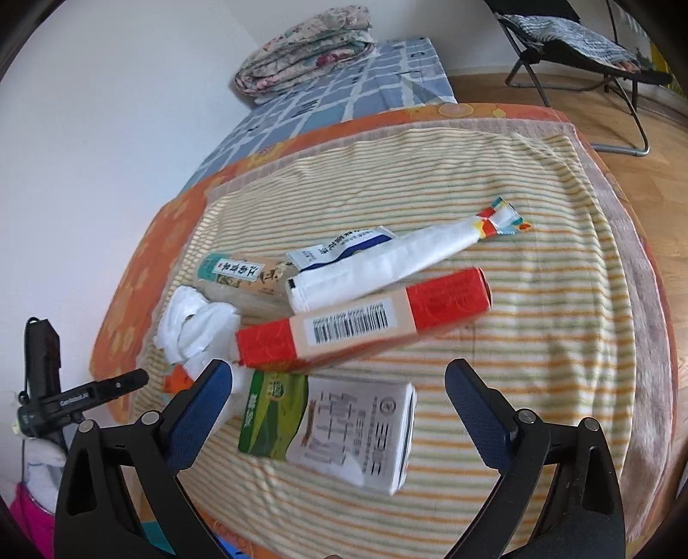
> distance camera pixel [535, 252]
~0.167 m
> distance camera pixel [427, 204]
~0.235 m
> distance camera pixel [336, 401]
~0.141 m
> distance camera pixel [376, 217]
~0.253 m
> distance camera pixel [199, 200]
~0.563 m
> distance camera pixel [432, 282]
~0.114 m
